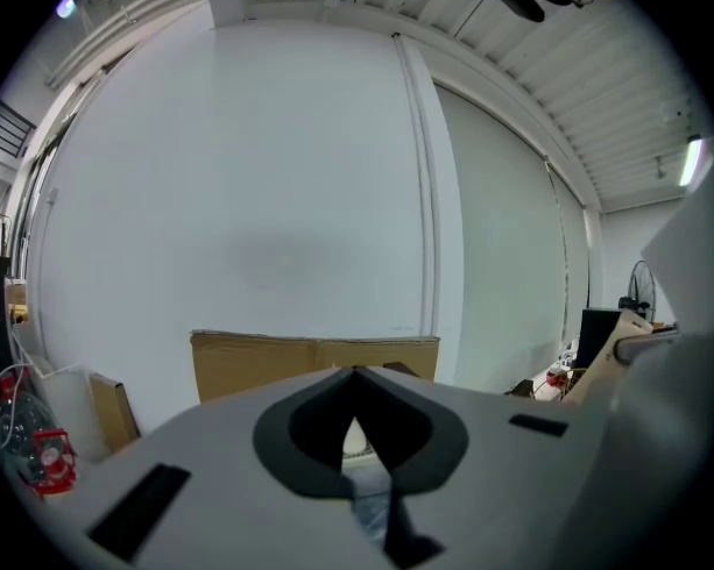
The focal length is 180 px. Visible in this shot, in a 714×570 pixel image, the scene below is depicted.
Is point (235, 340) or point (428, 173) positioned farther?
point (428, 173)

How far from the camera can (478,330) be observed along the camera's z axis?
71.9 cm

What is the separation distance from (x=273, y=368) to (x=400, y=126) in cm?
79.8

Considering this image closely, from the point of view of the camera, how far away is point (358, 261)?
1.374 ft

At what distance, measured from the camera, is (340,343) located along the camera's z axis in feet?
1.242

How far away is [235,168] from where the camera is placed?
0.339 m

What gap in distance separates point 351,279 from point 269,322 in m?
0.213

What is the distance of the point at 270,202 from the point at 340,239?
0.190m

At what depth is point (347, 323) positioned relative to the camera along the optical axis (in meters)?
0.410

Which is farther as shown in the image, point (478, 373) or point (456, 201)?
point (478, 373)

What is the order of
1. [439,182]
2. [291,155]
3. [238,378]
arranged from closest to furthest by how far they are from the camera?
[238,378] → [291,155] → [439,182]

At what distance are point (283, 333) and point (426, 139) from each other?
731 millimetres

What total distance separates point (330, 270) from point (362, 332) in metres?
0.168

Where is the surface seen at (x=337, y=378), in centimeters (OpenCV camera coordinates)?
(-1.1, 5.3, 9.2)

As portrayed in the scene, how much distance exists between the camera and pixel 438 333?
1.451 ft

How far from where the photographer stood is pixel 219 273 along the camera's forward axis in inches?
13.30

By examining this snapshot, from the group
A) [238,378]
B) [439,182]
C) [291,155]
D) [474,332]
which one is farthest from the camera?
[474,332]

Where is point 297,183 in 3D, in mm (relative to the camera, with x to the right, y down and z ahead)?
(-145, -251, 382)

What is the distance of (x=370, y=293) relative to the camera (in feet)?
1.395

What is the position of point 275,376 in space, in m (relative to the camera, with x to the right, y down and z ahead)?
(-0.180, 0.205, 0.344)

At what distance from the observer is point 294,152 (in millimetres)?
376

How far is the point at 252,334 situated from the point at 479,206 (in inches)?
41.69

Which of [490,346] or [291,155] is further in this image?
[490,346]
